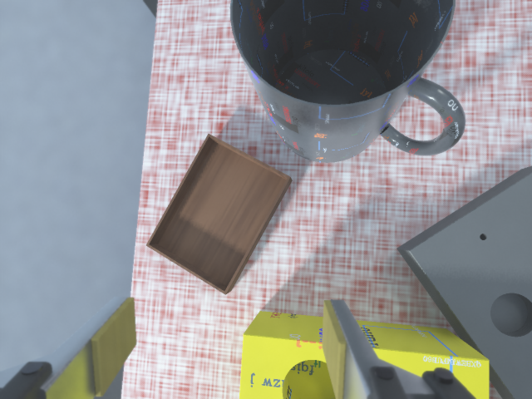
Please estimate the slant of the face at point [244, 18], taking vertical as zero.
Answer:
0 degrees
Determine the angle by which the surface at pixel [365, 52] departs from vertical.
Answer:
3 degrees
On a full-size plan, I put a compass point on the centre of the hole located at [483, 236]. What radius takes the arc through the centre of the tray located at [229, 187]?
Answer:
186 millimeters
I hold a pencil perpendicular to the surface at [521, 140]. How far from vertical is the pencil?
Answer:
0 degrees
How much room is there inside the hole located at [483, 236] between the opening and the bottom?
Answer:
6 millimeters
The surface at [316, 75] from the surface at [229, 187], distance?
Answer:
117 millimeters
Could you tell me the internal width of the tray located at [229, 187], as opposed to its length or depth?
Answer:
72 millimeters
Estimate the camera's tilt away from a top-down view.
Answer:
10 degrees
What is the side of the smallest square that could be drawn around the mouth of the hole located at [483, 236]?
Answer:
4 millimeters
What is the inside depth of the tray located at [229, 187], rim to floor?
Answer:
17 millimeters
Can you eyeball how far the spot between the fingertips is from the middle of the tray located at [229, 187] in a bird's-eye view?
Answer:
67 millimeters
